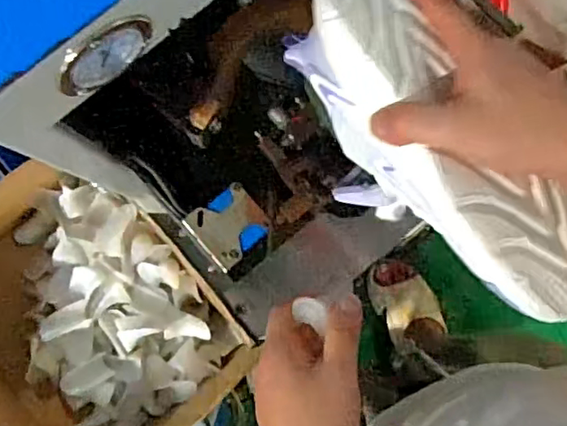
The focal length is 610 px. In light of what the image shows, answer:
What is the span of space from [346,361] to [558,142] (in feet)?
0.659

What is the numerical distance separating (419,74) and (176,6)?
0.600 ft

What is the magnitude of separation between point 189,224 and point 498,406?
0.268 meters

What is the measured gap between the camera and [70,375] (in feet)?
2.202

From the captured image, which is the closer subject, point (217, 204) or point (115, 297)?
point (217, 204)

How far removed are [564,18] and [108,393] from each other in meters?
1.075

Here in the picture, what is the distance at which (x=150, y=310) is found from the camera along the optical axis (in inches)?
26.75

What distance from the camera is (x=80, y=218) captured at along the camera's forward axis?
701mm

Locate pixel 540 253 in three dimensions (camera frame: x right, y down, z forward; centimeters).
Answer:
(16.8, 2.5, 41.5)

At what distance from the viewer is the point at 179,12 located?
317mm

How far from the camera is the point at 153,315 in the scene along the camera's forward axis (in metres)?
0.680

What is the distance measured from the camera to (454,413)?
1.445ft

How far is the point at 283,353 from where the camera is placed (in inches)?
17.46

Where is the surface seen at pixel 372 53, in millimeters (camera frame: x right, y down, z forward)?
(58, -106, 399)

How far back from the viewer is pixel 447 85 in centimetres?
40.9

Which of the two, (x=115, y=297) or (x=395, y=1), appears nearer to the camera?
(x=395, y=1)

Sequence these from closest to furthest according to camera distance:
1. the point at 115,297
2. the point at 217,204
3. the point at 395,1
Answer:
the point at 395,1
the point at 217,204
the point at 115,297

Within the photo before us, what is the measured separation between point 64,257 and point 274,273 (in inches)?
9.34

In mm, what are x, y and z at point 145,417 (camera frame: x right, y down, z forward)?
(-156, 226, 690)

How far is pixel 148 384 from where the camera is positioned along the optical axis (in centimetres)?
68.7

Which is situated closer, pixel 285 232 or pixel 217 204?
pixel 217 204

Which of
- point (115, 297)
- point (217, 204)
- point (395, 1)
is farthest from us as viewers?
point (115, 297)

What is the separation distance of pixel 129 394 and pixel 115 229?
183 millimetres
